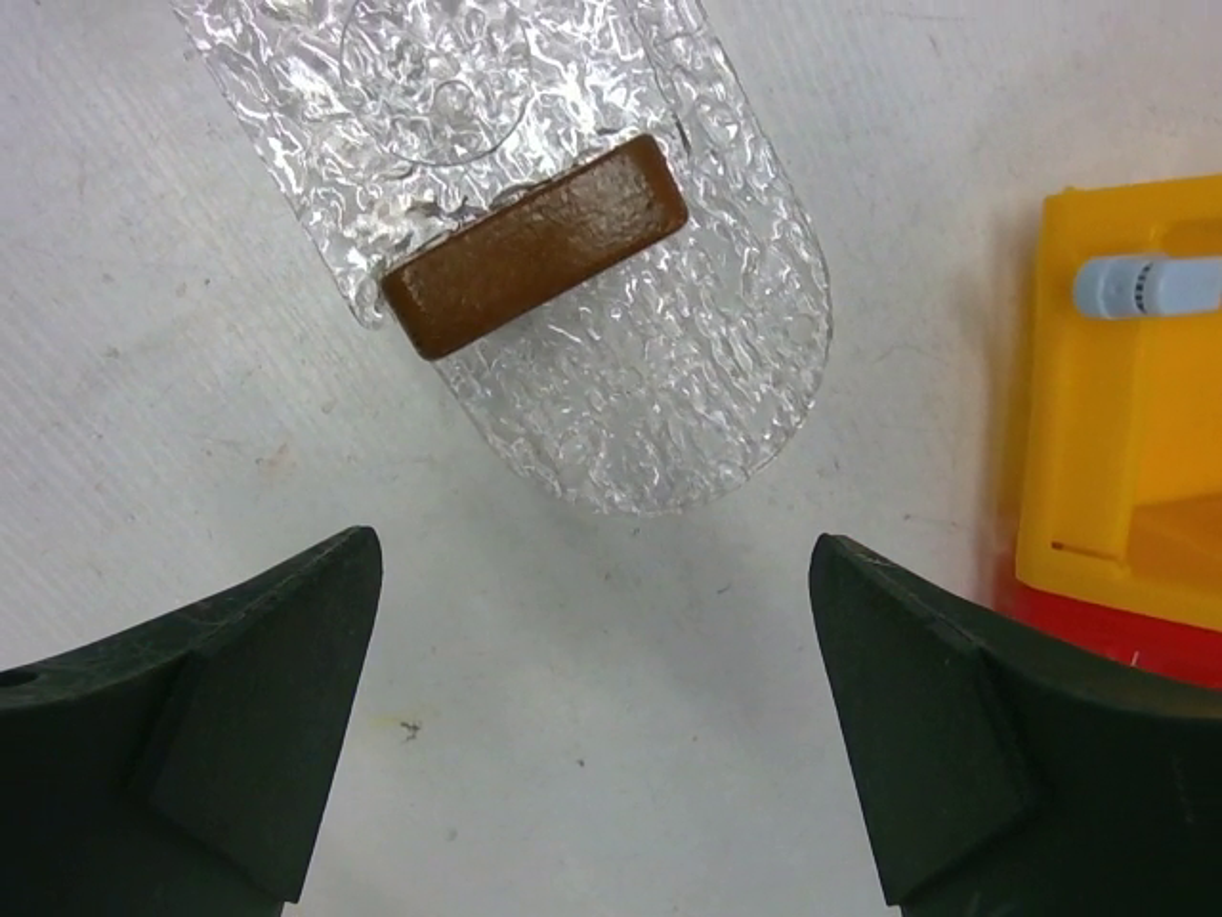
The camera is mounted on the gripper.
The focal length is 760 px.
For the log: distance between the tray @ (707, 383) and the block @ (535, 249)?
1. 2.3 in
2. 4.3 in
2.
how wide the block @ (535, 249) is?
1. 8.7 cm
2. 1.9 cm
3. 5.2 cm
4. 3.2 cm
2.
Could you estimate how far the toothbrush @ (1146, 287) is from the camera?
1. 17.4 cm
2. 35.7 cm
1.
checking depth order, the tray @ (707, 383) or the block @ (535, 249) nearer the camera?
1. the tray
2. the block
2.
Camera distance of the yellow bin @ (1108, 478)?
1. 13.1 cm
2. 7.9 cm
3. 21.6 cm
3.
